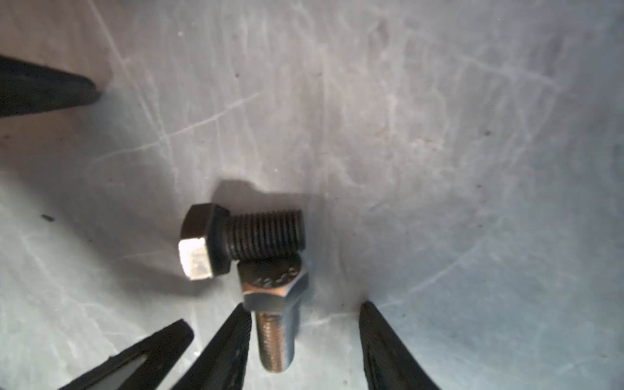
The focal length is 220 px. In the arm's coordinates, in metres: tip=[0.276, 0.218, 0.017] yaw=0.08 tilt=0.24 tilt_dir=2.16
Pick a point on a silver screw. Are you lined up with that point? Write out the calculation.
Silver screw: pixel (275, 304)
Where the gripper would land: (303, 305)
Offset right in the picture ≈ -0.007 m
Offset up in the picture ≈ 0.020 m
Picture right, in the arm's axes = (cos(yaw), sin(yaw)) = (cos(0.08), sin(0.08)) = (0.997, 0.080)
Picture up, in the arm's axes = (-sin(yaw), cos(yaw)) = (-0.080, 0.997)
Move = offset right * picture right + offset up * picture up = -0.007 * (0.997, 0.080) + 0.020 * (-0.080, 0.997) = (-0.009, 0.019) m
Goal = tip + move = (0.276, 0.218) + (-0.009, 0.019) = (0.267, 0.237) m
Length of the move = sqrt((-0.009)^2 + 0.019^2) = 0.021 m
Lined up (within 0.02 m)? 0.021 >= 0.02, so no
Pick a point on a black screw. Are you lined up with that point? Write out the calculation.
Black screw: pixel (243, 236)
Where the gripper would land: (303, 305)
Offset right in the picture ≈ -0.019 m
Offset up in the picture ≈ 0.039 m
Picture right, in the arm's axes = (cos(yaw), sin(yaw)) = (cos(0.08), sin(0.08)) = (0.997, 0.080)
Picture up, in the arm's axes = (-sin(yaw), cos(yaw)) = (-0.080, 0.997)
Move = offset right * picture right + offset up * picture up = -0.019 * (0.997, 0.080) + 0.039 * (-0.080, 0.997) = (-0.022, 0.037) m
Goal = tip + move = (0.276, 0.218) + (-0.022, 0.037) = (0.254, 0.255) m
Length of the move = sqrt((-0.022)^2 + 0.037^2) = 0.043 m
Lined up (within 0.02 m)? 0.043 >= 0.02, so no
